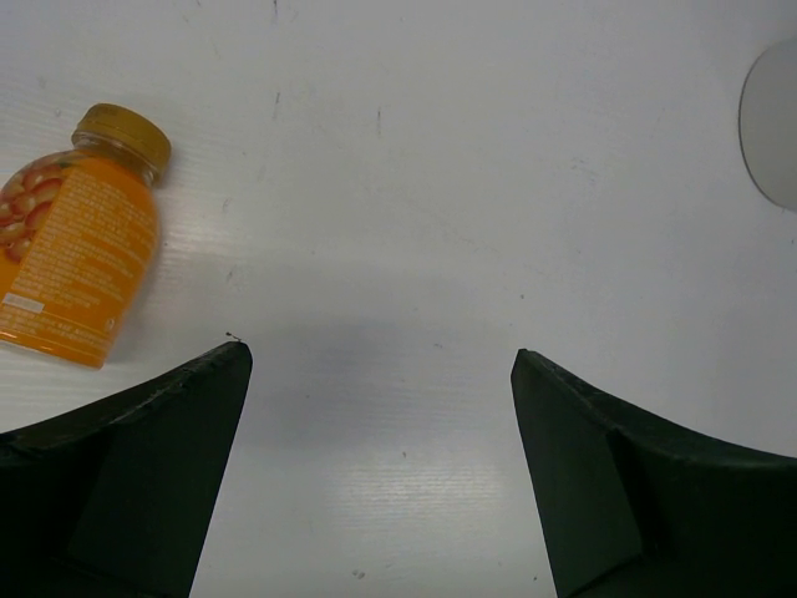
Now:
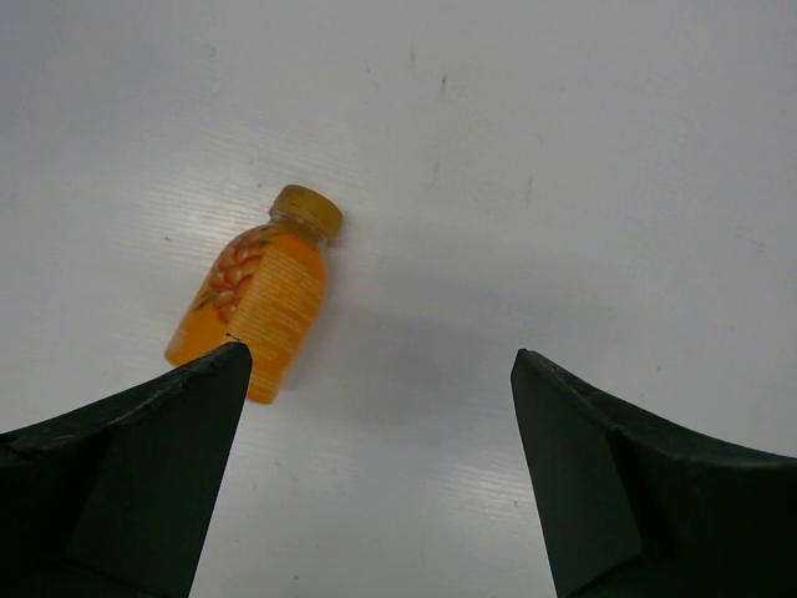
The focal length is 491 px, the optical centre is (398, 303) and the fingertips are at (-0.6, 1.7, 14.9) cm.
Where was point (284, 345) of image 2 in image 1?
[107, 290]
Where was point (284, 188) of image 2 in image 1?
[91, 108]
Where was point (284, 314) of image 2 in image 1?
[102, 250]
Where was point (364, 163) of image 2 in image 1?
[192, 90]
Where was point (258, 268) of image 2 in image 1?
[58, 193]
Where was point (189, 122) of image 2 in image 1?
out of view
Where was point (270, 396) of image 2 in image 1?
[100, 358]
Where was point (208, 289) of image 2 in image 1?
out of view
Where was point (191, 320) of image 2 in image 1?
out of view
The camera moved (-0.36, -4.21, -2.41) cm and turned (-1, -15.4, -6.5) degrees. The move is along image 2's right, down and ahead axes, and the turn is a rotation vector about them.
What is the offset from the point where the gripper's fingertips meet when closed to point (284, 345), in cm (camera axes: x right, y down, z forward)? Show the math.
In image 1: (107, 290)
Lens distortion: small
With the camera's turn undone = (107, 290) rotated by (1, 15.4, 6.5) degrees = (267, 261)
Parallax in y = 261 − 345 = -84 px
Pixels from centre = 261 − 303 = -42 px
Depth = (focal length × move down − pixels from centre × move ahead) ÷ parallax = (491 × (-4.21) − (-42) × (-2.41)) ÷ (-84) = (-2067.11 − 101.22) ÷ (-84) = -2168.33 ÷ (-84) = 25.8 cm
Right of the camera = (x − centre x) × depth ÷ focal length = (284 − 398) × 25.8 ÷ 491 = -6.0 cm
Down from the camera = (y − centre y) × depth ÷ focal length = (345 − 303) × 25.8 ÷ 491 = 2.2 cm
Offset = (right, down, depth) − fingertips = (-6.0, 2.2, 25.8) − (-0.6, 1.7, 14.9) = (-5.4, 0.5, 10.9) cm
Between the fingers? no
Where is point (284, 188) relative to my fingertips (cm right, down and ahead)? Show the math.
In image 1: (91, 108)
Lens distortion: small
With the camera's turn undone = (91, 108) rotated by (1, 15.4, 6.5) degrees = (271, 97)
Parallax in y = 97 − 188 = -91 px
Pixels from centre = 97 − 303 = -206 px
Depth = (focal length × move down − pixels from centre × move ahead) ÷ parallax = (491 × (-4.21) − (-206) × (-2.41)) ÷ (-91) = (-2067.11 − 496.46) ÷ (-91) = -2563.57 ÷ (-91) = 28.2 cm
Right of the camera = (x − centre x) × depth ÷ focal length = (284 − 398) × 28.2 ÷ 491 = -6.5 cm
Down from the camera = (y − centre y) × depth ÷ focal length = (188 − 303) × 28.2 ÷ 491 = -6.6 cm
Offset = (right, down, depth) − fingertips = (-6.5, -6.6, 28.2) − (-0.6, 1.7, 14.9) = (-5.9, -8.3, 13.3) cm
Between the fingers? no
